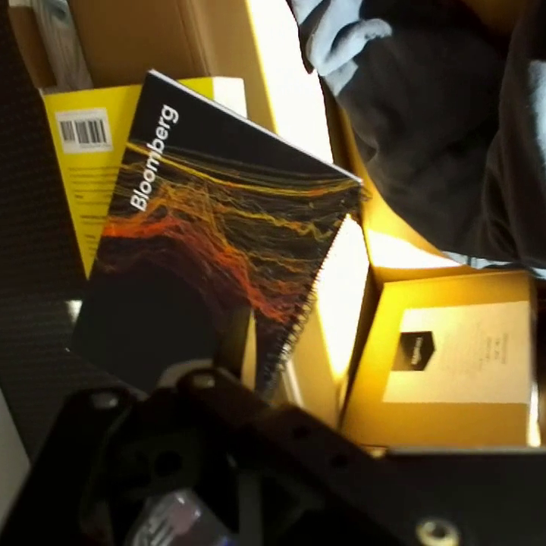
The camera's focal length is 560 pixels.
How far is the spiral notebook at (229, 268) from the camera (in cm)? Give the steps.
Real size ≈ 15.2 cm
Endpoints: (108, 212), (309, 306)
Size in pixels = √((309 − 108)² + (306 − 212)²) = 222 px
Distance = focal length × real size / size in pixels = 560 × 15.2 / 222 = 38.3 cm
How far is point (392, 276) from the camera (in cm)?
66.5
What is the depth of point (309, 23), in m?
0.53
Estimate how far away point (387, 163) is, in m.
0.56
